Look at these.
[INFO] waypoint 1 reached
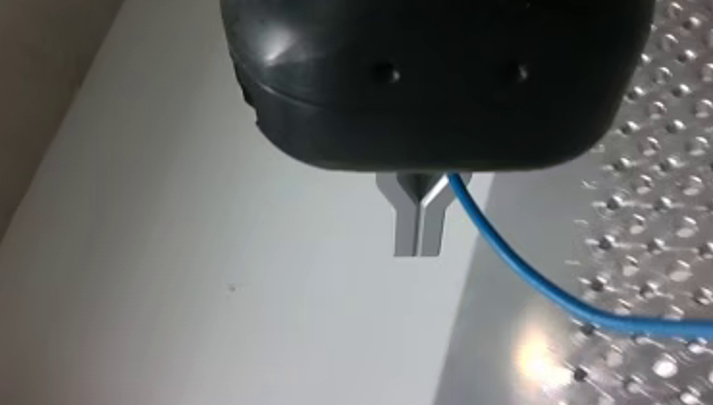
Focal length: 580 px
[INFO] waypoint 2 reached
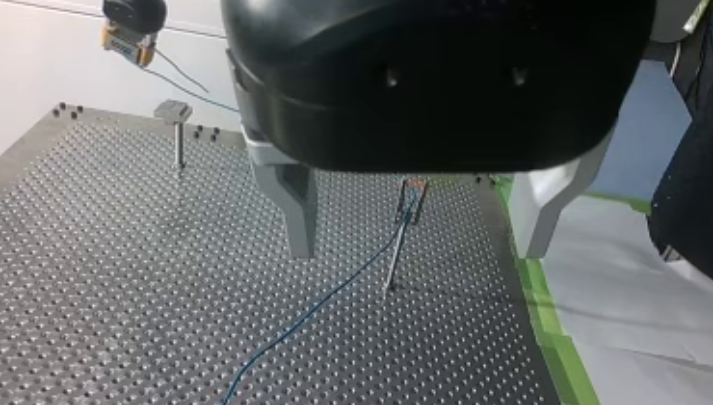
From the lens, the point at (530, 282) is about 86 centimeters away.
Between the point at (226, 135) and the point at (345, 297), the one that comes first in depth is the point at (345, 297).
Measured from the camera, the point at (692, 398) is 72 centimeters away.
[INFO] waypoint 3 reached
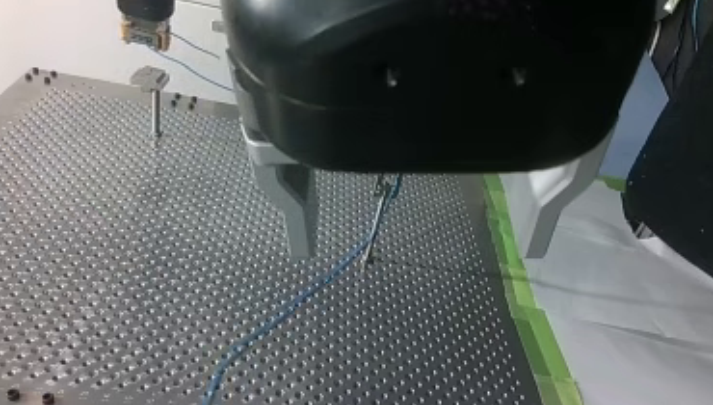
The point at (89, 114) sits 97 centimeters from the camera.
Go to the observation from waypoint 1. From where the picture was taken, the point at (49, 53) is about 220 centimeters away.
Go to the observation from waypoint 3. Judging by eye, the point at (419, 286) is 78 centimeters from the camera.
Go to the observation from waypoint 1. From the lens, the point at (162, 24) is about 215 centimeters away.
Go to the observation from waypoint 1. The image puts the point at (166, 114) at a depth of 185 centimeters.
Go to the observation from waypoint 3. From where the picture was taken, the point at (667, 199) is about 104 centimeters away.
